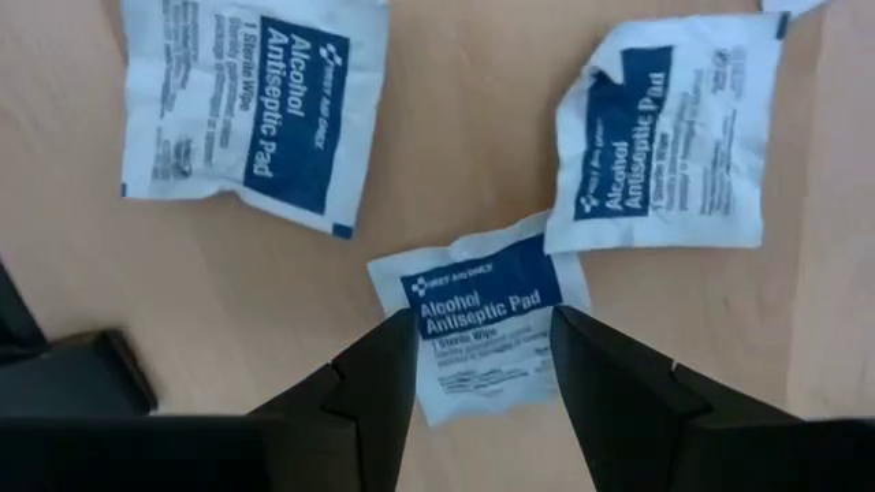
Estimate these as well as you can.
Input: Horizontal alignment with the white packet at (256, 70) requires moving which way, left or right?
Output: left
